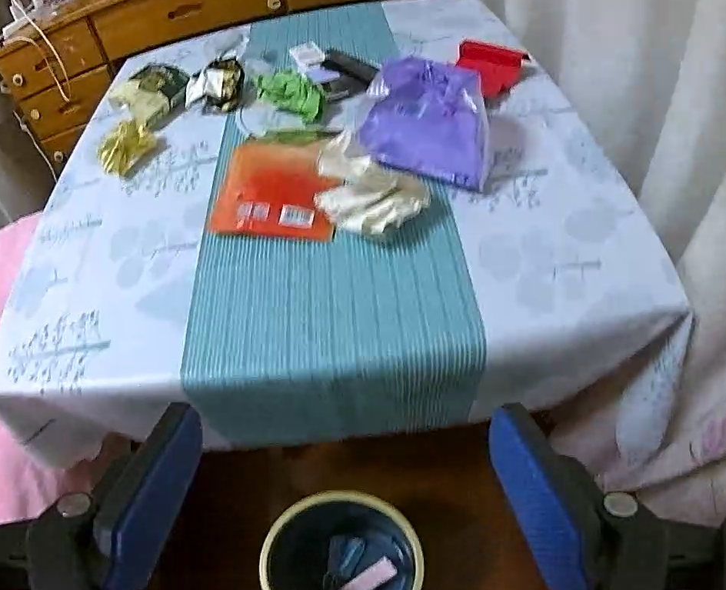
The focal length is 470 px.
**When you look at this picture and think about how far things are from the camera, which would you say is nearer, the bin or the spot at pixel (681, 436)?**
The spot at pixel (681, 436) is nearer.

